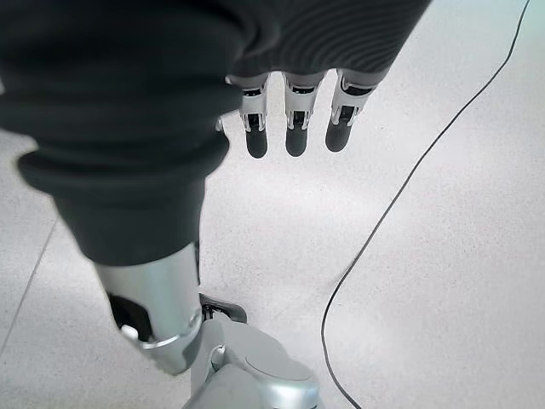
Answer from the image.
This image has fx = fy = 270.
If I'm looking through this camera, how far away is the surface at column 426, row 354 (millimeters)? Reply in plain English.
In camera coordinates, the surface at column 426, row 354 has a depth of 608 mm.
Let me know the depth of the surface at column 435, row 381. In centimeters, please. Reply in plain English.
The distance between the lens and the surface at column 435, row 381 is 59.8 cm.
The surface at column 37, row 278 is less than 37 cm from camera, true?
No
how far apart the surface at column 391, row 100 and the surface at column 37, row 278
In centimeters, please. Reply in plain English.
From the surface at column 391, row 100 to the surface at column 37, row 278 it is 92.7 cm.
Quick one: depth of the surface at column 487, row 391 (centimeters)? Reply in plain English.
The surface at column 487, row 391 is at a depth of 60.9 cm.
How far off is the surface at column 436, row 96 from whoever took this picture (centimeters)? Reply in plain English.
In this image, the depth of the surface at column 436, row 96 is roughly 76.0 cm.
